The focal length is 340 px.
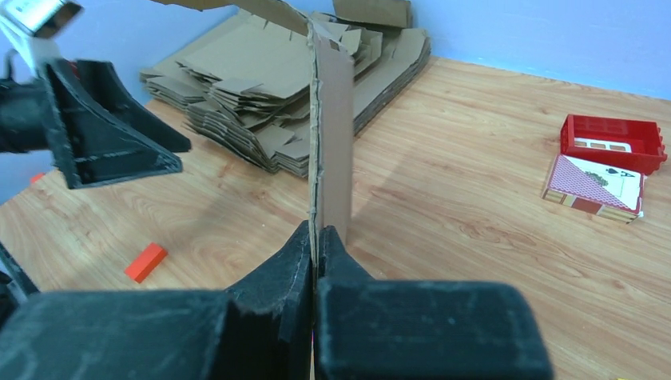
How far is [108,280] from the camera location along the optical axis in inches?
17.71

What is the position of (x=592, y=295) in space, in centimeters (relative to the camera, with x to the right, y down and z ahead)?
(25.9, 10.6, 34.5)

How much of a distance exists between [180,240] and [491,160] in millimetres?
447

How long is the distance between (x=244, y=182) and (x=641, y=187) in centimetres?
50.8

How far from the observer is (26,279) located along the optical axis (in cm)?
47.2

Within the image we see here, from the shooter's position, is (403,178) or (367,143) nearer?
(403,178)

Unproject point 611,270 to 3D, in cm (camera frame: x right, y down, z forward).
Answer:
(28.8, 8.4, 35.7)

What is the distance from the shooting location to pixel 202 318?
3.2cm

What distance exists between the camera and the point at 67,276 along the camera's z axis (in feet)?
1.52

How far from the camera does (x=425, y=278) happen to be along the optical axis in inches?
15.12

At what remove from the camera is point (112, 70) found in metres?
0.35

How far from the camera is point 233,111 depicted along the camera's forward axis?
1.812 feet

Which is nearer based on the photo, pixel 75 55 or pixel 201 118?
pixel 201 118

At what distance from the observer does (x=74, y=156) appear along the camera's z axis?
0.27m

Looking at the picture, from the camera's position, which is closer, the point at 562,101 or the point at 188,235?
the point at 188,235

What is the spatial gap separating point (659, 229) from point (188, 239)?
57.0cm

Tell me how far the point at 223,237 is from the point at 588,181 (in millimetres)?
464

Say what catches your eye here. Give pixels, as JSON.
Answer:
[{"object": "sheet", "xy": [332, 142]}]
